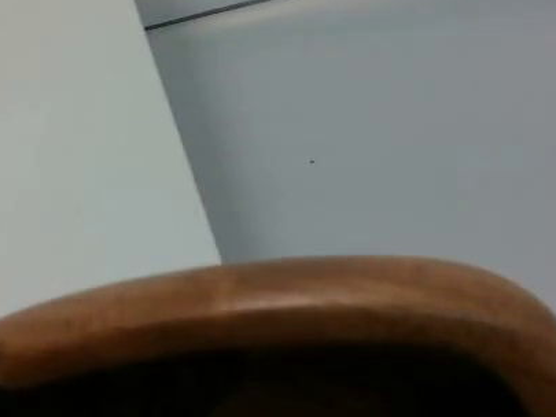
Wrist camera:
What's the camera's distance to the surface at column 278, row 87? Measure in millimetres.
Answer:
551 millimetres
Report the depth value at the surface at column 125, row 70. Measure in millimetres.
Answer:
529 millimetres
whether the surface at column 444, row 257 is farther from the viewer than the surface at column 224, row 310
Answer:
yes
